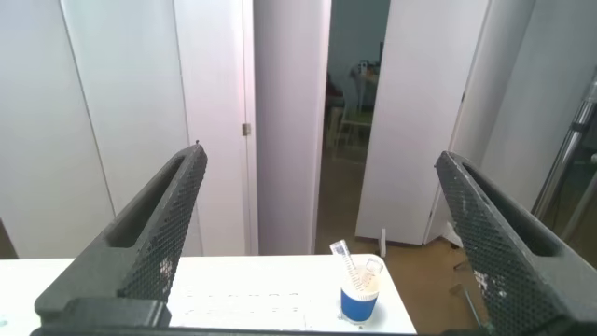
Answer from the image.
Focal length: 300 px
Depth reading at pixel (x=192, y=121)?
1.28 metres
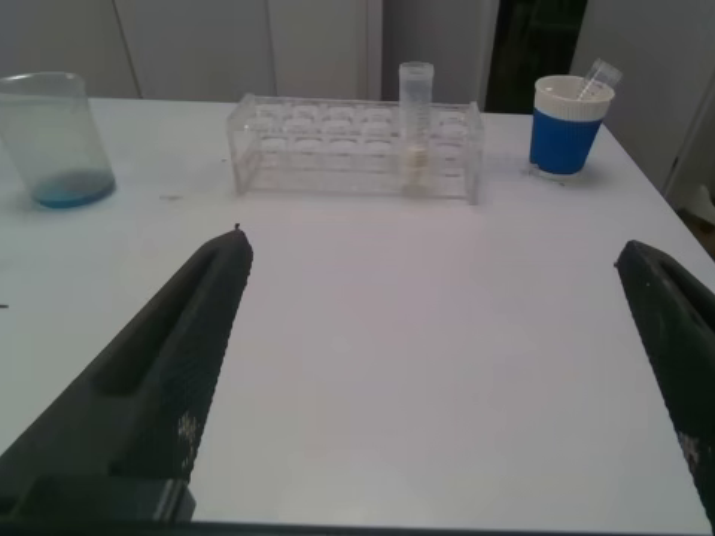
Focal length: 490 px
Depth reading at pixel (x=222, y=21)?
1.31 metres
